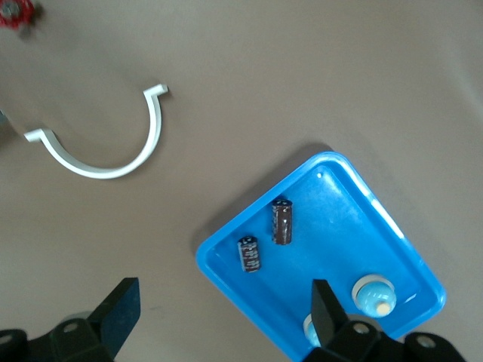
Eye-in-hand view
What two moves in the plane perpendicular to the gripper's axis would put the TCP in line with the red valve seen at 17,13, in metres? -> left 0.26 metres / up 0.25 metres
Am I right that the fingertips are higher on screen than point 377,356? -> yes
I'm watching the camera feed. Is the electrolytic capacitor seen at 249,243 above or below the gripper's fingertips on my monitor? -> above
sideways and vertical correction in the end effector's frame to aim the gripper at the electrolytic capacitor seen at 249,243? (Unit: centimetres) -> right 2 centimetres / down 5 centimetres
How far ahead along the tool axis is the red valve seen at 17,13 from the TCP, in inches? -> 8 inches
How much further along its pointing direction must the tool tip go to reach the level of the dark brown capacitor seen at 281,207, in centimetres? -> 25 centimetres
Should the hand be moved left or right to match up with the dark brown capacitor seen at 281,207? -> right
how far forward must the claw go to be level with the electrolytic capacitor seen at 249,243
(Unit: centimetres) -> 26 centimetres
